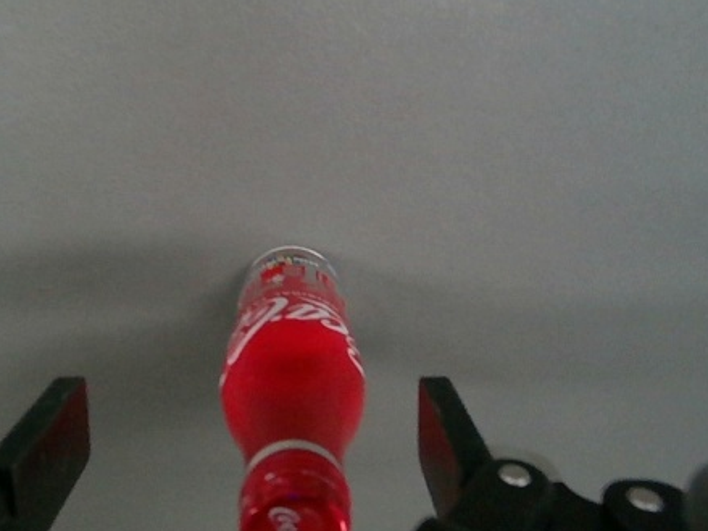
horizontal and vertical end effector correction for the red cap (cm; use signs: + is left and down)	-1, +2
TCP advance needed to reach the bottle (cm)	4
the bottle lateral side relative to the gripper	right
